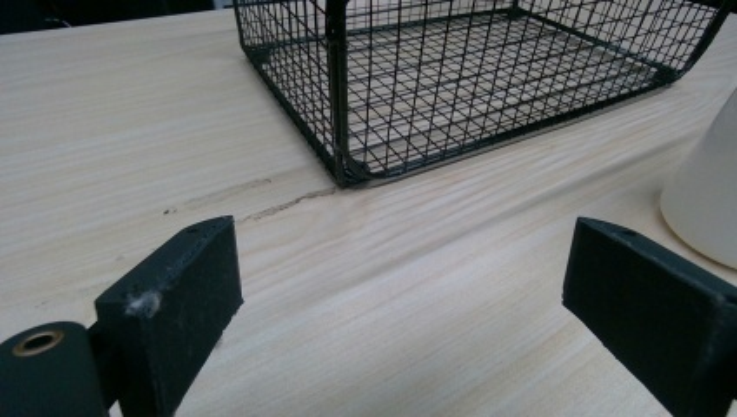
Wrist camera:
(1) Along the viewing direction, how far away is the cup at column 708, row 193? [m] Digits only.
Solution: 0.166
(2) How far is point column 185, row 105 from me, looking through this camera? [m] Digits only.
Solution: 0.262
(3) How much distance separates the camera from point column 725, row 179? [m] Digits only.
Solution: 0.159
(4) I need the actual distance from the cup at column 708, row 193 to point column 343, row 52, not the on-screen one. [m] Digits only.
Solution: 0.171
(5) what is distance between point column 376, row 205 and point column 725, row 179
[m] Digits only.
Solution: 0.152
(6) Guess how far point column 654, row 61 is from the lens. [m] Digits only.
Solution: 0.329
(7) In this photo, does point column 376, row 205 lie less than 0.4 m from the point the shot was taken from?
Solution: yes
